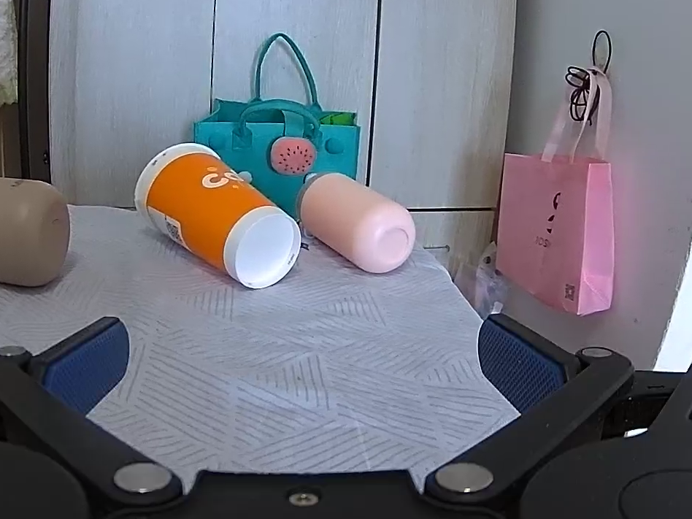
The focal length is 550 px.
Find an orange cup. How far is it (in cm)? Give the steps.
Pixel: (219, 226)
Endpoints: (189, 252), (249, 182)
Size in the image = sqrt((249 - 189)**2 + (252 - 182)**2) = 92 px
Physical size ~ 7.0 cm
Depth = focal length * physical size / size in the image = 550 * 7.0 / 92 = 41.8 cm
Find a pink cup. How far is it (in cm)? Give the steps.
Pixel: (358, 223)
Endpoints: (337, 253), (372, 189)
Size in the image = sqrt((372 - 337)**2 + (253 - 189)**2) = 73 px
Physical size ~ 5.9 cm
Depth = focal length * physical size / size in the image = 550 * 5.9 / 73 = 44.5 cm
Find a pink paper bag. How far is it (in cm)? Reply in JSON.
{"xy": [558, 230], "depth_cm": 90.5}
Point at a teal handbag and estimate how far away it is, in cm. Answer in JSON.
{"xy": [277, 139], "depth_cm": 94.7}
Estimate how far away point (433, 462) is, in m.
0.22
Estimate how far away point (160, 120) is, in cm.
111.4
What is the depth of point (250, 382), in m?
0.28
